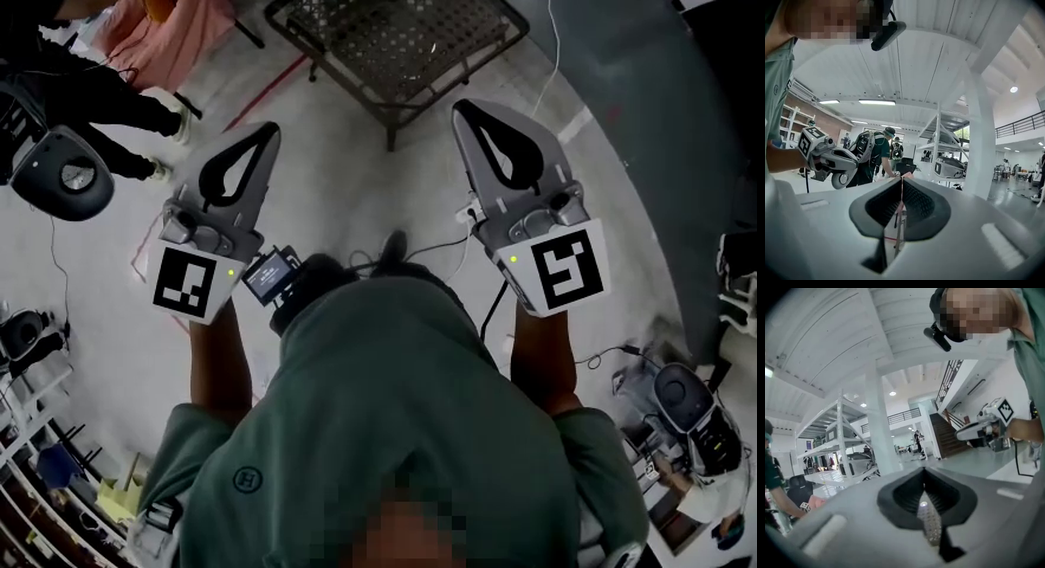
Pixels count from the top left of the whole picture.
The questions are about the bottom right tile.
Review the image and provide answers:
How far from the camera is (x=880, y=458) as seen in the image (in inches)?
37.00

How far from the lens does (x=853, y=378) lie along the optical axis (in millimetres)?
1269

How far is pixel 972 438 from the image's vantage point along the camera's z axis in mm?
177

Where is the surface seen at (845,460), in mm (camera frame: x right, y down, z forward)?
(-507, 261, 607)

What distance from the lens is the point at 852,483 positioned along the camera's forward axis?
0.577m

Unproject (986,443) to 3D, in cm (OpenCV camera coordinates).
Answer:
(24.3, 5.0, 17.4)

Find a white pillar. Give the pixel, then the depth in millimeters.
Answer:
(879, 436), 977 millimeters

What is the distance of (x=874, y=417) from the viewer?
1022mm

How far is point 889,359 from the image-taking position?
1.126 m

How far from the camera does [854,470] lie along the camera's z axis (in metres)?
0.715

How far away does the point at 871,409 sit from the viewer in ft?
3.437
